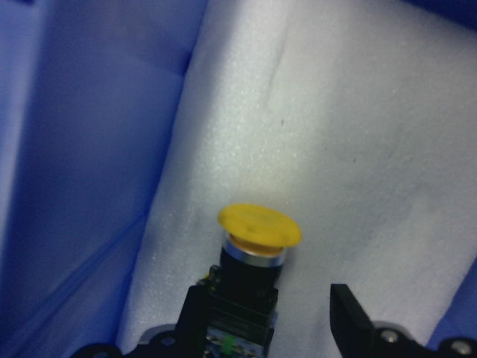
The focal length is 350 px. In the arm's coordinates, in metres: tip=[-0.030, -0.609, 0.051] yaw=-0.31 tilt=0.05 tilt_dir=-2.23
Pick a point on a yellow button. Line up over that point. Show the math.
Yellow button: at (260, 226)
Where the gripper would land: (267, 304)
Gap right in the picture: about -0.002 m
Gap up in the picture: about 0.037 m
Picture right, in the arm's axes = (cos(yaw), sin(yaw)) = (cos(-0.31), sin(-0.31)) = (0.952, -0.305)
Picture up, in the arm's axes = (-sin(yaw), cos(yaw)) = (0.305, 0.952)
Move = gap right * picture right + gap up * picture up = -0.002 * (0.952, -0.305) + 0.037 * (0.305, 0.952) = (0.009, 0.036) m
New position = tip + move = (-0.030, -0.609) + (0.009, 0.036) = (-0.021, -0.573) m
Distance to move = sqrt(0.009^2 + 0.036^2) = 0.037 m
Lined up to begin with (within 0.02 m)? 0.037 >= 0.02, so no
